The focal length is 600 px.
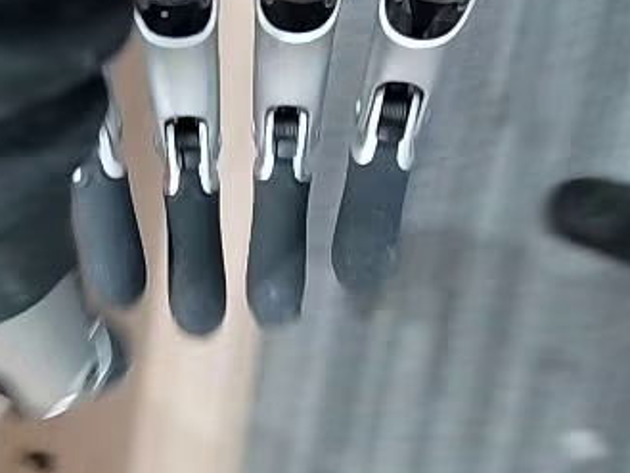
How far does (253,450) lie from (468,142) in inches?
15.78

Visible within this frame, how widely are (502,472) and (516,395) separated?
7.5cm

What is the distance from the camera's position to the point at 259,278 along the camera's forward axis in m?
0.132

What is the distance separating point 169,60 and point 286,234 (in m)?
0.046

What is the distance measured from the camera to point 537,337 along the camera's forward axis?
0.619 meters

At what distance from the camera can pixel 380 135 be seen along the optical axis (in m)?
0.127

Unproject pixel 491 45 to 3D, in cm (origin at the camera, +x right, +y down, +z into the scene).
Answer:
(15.8, -17.9, 64.0)

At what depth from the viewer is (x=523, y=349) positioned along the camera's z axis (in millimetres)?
622

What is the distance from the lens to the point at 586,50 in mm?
618

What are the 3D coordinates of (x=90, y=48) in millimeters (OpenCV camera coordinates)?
(-20, -17, 54)

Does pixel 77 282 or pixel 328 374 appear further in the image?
pixel 328 374

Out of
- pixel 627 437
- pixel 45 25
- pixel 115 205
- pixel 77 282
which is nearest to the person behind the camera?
pixel 45 25

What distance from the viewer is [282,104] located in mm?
123

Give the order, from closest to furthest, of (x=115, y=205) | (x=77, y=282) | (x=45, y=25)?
(x=45, y=25) < (x=77, y=282) < (x=115, y=205)

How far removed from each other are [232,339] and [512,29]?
15.74 inches

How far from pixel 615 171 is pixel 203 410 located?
0.445m

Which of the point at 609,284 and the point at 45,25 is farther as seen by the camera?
the point at 609,284

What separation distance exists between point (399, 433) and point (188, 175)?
0.578 meters

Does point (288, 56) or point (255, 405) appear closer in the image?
point (288, 56)

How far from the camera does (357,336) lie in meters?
0.667

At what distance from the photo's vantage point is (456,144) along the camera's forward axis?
0.645 m

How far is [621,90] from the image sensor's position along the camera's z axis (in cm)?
60.9

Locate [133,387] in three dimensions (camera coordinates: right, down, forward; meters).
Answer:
(-0.205, 0.173, 0.659)
